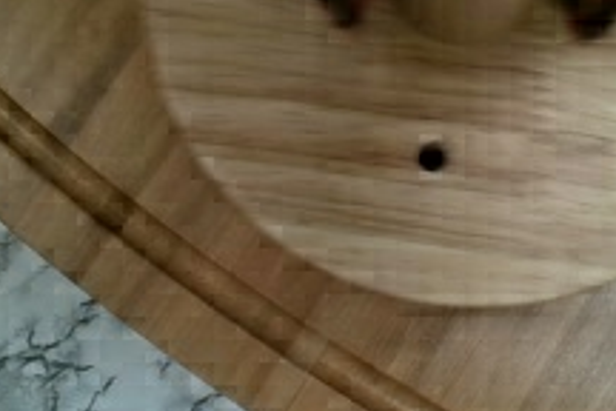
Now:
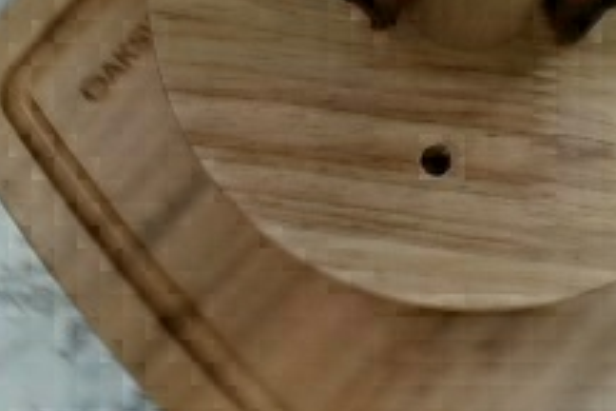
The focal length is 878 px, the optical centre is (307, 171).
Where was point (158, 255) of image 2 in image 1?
[79, 150]
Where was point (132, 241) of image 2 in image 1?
[49, 139]
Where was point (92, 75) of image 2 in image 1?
out of view
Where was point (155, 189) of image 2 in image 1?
[64, 78]
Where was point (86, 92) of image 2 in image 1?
out of view
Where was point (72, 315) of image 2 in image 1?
out of view
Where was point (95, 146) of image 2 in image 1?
out of view
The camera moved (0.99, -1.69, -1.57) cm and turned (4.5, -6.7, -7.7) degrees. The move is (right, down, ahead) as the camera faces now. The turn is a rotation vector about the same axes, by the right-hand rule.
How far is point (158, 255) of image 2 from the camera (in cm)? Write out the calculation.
Same point in image 1: (79, 150)
Lens distortion: small
With the camera's turn undone = (79, 150) rotated by (-4.5, 6.7, 7.7) degrees = (186, 196)
Disparity in y = 196 - 255 = -59 px
Pixels from centre = 196 - 171 = 25 px
Depth = (focal length · move down - pixels from centre · move ahead) / disparity = (878 · (-1.69) - 25 · (-1.57)) / (-59) = (-1483.82 - (-39.25)) / (-59) = -1444.57 / (-59) = 24.5 cm
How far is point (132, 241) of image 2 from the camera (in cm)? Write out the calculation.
Same point in image 1: (49, 139)
Lens distortion: small
With the camera's turn undone = (49, 139) rotated by (-4.5, 6.7, 7.7) degrees = (159, 181)
Disparity in y = 181 - 241 = -60 px
Pixels from centre = 181 - 171 = 10 px
Depth = (focal length · move down - pixels from centre · move ahead) / disparity = (878 · (-1.69) - 10 · (-1.57)) / (-60) = (-1483.82 - (-15.7)) / (-60) = -1468.12 / (-60) = 24.5 cm
